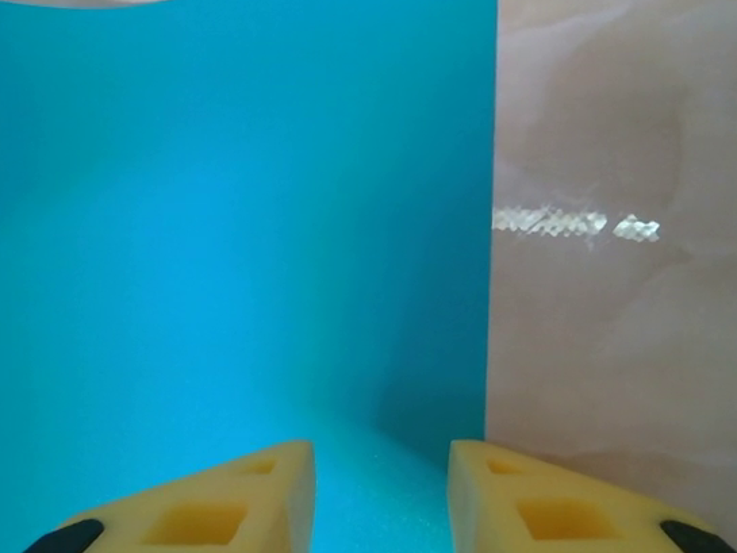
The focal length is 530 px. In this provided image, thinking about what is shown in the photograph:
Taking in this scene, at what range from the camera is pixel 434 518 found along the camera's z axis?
9.7 cm

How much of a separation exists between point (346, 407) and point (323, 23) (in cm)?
7.2

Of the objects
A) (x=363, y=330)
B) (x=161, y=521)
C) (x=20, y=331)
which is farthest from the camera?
(x=20, y=331)

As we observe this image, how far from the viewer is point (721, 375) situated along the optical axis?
72 millimetres

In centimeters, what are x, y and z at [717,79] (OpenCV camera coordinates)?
(4.6, -2.6, 6.8)

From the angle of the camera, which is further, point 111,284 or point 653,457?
point 111,284

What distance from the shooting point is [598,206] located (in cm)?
7.8

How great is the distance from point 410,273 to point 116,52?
9.2cm

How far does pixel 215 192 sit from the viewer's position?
114 mm

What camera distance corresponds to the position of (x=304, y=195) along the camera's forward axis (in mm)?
102

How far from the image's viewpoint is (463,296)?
8.9cm

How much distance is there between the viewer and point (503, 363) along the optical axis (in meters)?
0.089

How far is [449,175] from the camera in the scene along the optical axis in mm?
88

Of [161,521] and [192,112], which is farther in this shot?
[192,112]

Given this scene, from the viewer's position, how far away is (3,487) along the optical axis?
0.537ft

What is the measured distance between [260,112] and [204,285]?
1.56 inches

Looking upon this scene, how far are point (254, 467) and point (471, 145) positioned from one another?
0.061 metres

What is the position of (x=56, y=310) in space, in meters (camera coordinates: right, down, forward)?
(-0.085, 0.009, 0.145)

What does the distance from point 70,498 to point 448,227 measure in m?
0.135

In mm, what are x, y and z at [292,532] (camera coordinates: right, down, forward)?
(-11, 36, 75)

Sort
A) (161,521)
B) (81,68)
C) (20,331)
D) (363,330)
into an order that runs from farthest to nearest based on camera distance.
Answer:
(20,331)
(81,68)
(363,330)
(161,521)

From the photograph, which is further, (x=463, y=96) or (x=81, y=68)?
(x=81, y=68)

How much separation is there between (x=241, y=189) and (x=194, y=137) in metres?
0.018
